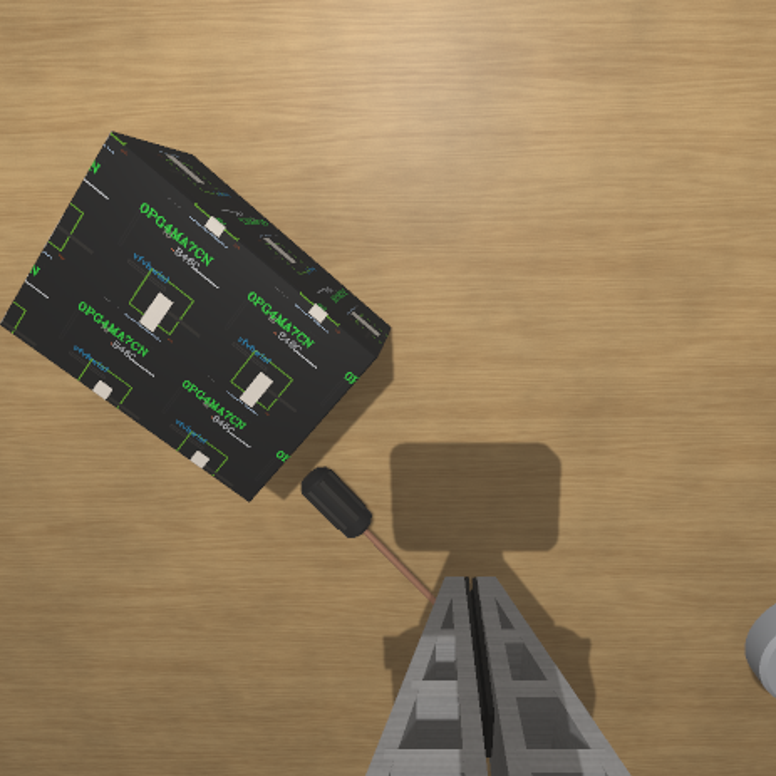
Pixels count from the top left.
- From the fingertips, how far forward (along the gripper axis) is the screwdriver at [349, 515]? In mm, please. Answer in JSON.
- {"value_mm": 156}
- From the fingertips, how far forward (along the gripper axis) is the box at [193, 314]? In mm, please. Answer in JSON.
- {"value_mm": 113}
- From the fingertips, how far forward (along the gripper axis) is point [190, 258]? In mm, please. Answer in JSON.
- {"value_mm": 114}
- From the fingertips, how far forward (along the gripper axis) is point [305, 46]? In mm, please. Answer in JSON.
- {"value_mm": 181}
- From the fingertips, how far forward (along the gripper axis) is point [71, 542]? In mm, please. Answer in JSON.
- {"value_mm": 181}
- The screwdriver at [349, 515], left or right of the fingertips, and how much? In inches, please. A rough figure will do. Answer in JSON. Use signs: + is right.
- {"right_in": -2}
